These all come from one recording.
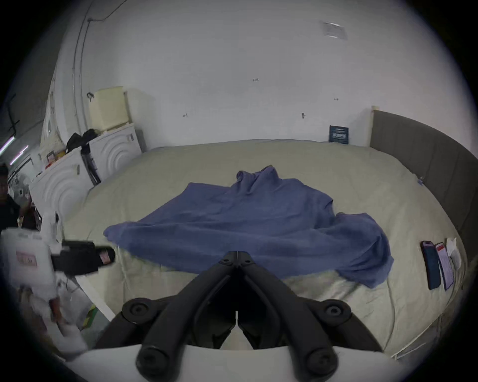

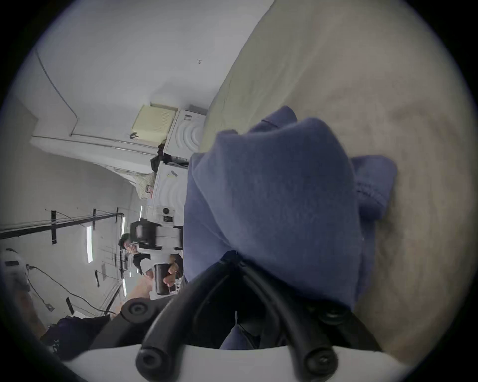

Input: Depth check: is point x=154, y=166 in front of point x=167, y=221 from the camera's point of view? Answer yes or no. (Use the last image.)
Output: no
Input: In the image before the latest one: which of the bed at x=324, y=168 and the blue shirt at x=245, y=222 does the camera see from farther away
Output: The bed is farther.
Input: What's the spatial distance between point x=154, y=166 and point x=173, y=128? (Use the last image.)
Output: About 0.433 m, straight-line.
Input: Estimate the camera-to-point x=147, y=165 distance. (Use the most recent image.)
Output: I'd say 1.866 m.
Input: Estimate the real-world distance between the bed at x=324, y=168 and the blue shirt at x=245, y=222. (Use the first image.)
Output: Just about 0.417 m.
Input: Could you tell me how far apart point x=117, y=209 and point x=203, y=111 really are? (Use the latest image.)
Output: 7.719 m or so.
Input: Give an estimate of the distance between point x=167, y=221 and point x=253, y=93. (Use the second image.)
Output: Around 0.299 m.
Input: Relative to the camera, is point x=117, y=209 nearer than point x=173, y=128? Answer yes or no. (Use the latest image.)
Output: no
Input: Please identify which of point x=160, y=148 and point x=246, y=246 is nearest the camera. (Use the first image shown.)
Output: Point x=246, y=246 is in front.
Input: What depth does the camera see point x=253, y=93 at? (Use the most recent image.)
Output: Around 0.191 m.
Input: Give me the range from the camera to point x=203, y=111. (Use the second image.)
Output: 1.500 m, roughly.
